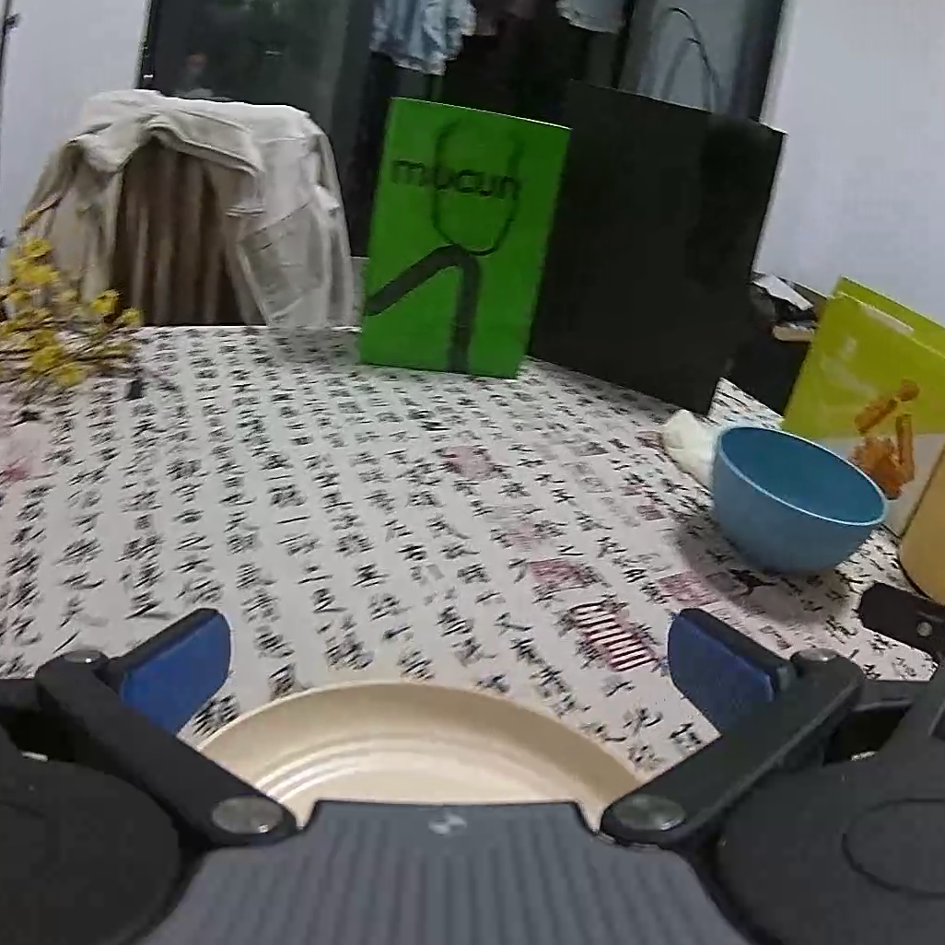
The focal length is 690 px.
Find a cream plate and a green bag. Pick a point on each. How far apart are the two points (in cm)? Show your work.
Cream plate: pixel (393, 743), depth ≈ 27.8 cm
Green bag: pixel (470, 182), depth ≈ 63.9 cm
Offset in the image plane ≈ 38.6 cm
Depth offset = 63.9 - 27.8 = 36.1 cm
Distance = √(offset in the image plane² + depth offset²) = √(38.6² + 36.1²) = 52.9 cm
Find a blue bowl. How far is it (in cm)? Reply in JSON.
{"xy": [787, 528], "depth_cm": 43.5}
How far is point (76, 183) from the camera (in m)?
1.054
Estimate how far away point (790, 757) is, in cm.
7.0
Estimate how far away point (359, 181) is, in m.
2.221
